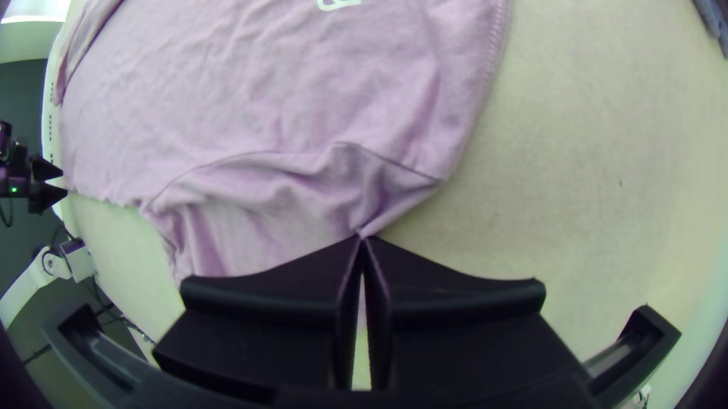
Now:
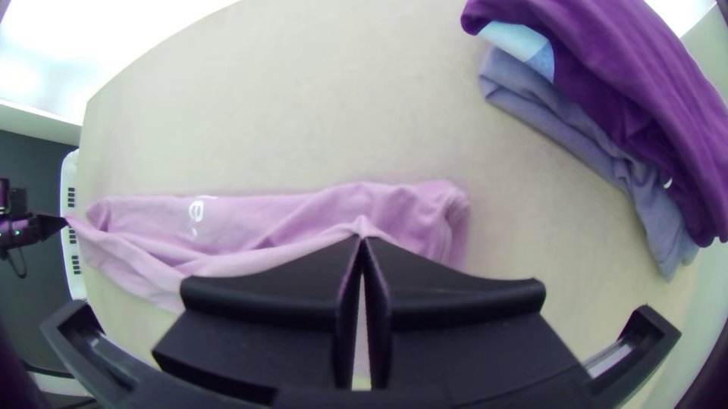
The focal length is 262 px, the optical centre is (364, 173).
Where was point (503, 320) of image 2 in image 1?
on the gripper
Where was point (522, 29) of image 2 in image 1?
out of view
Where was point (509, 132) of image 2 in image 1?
out of view
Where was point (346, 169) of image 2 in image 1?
out of view
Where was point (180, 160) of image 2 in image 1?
out of view
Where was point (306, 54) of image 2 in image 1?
out of view
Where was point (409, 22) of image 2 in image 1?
out of view
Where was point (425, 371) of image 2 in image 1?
on the gripper
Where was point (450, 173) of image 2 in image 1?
out of view
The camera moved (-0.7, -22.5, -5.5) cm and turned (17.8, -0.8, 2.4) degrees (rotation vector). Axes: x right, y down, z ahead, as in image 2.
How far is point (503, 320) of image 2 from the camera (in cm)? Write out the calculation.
Match in image 1: it moves with the camera, so can't triangulate
Depth ≈ 3.7 cm
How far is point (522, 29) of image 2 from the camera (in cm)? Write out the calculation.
Match in image 1: out of view, so can't triangulate
Depth ≈ 12.1 cm
